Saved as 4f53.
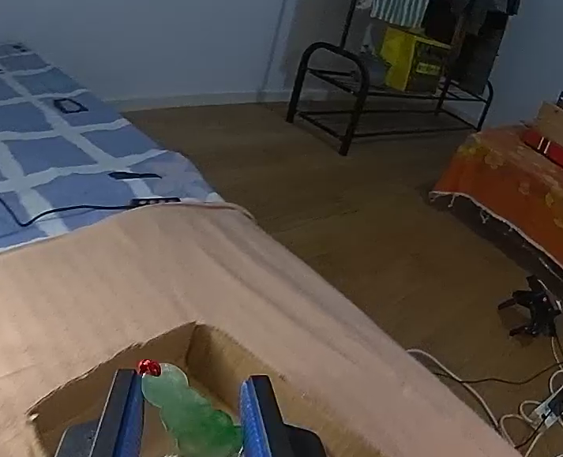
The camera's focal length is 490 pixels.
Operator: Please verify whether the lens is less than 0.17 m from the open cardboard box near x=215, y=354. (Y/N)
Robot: N
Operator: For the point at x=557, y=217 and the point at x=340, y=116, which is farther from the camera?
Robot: the point at x=340, y=116
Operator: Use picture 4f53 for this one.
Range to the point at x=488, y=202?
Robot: roughly 1.60 m
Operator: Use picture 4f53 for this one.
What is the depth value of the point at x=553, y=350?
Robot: roughly 1.19 m
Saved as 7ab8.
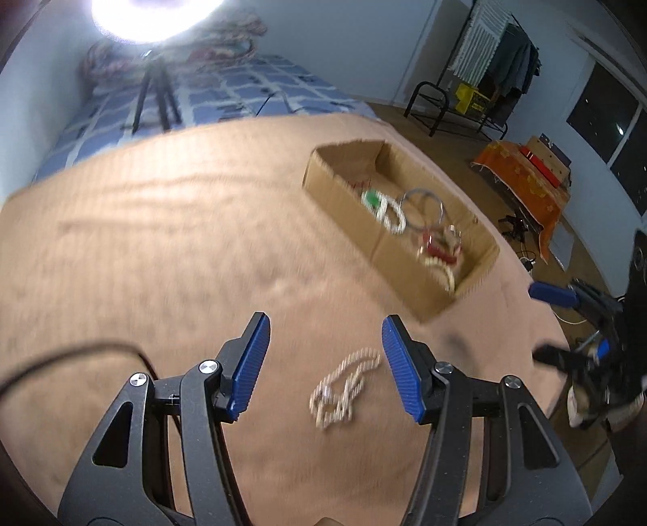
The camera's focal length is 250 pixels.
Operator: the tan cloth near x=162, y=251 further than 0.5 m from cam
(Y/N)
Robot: N
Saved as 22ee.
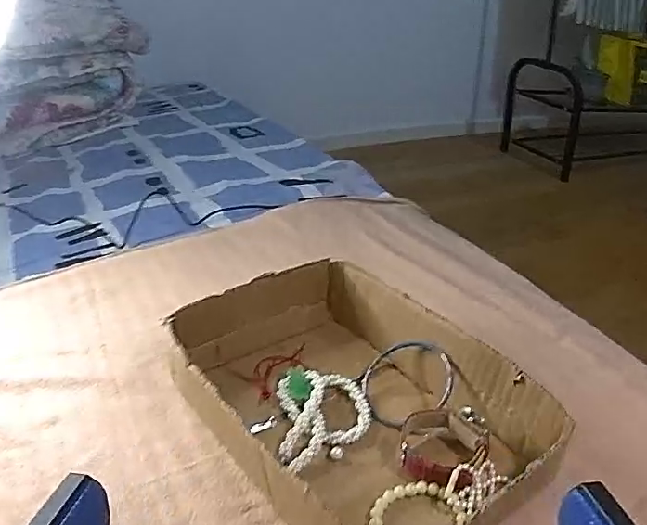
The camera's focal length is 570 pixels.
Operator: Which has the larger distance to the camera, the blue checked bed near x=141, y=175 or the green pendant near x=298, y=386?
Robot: the blue checked bed
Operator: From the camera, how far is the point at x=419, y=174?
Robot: roughly 1.85 m
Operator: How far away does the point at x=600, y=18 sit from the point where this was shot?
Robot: roughly 1.78 m
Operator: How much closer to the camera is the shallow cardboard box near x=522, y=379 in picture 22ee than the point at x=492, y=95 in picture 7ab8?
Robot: 1.26 m
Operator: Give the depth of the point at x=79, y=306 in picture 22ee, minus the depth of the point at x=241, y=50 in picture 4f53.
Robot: -1.47 m
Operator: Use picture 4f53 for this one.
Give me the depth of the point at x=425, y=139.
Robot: roughly 2.42 m
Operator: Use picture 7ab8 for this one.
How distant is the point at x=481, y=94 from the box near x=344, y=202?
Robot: roughly 2.33 m
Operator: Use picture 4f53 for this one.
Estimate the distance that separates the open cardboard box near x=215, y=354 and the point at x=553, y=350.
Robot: roughly 1.18 m
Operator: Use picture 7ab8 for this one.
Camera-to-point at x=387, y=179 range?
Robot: roughly 0.41 m
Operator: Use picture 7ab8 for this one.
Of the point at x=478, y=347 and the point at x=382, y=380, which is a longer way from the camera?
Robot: the point at x=478, y=347
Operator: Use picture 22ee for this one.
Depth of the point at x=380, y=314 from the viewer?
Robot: roughly 0.47 m
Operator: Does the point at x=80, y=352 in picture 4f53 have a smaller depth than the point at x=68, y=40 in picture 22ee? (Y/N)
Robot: Y
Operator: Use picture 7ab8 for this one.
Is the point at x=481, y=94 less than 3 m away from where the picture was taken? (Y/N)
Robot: Y
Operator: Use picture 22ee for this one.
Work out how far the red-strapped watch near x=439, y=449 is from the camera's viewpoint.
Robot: roughly 0.37 m
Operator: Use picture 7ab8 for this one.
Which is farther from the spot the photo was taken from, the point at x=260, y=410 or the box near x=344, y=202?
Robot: the box near x=344, y=202
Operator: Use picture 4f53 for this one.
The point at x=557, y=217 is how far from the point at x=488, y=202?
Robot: roughly 0.26 m
